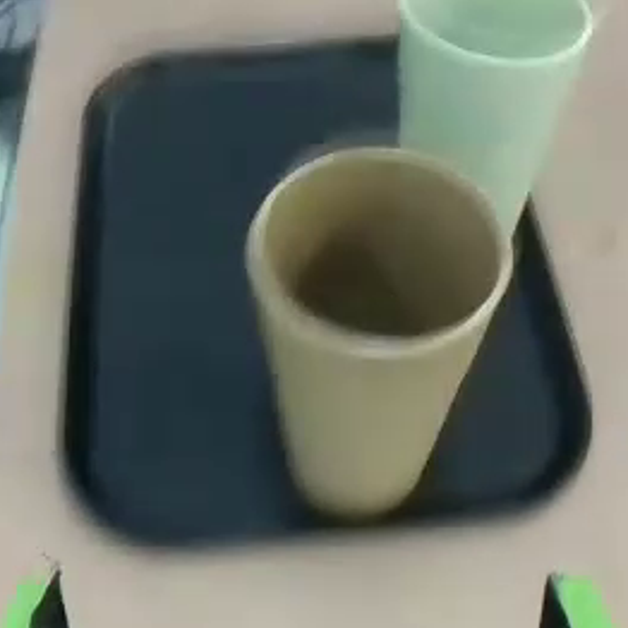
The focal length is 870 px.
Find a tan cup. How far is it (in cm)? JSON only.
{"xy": [377, 252], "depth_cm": 34.2}
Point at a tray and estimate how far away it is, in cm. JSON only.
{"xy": [171, 437], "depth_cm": 42.3}
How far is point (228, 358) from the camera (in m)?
0.445
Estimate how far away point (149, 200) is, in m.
0.504
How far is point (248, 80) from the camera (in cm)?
55.6
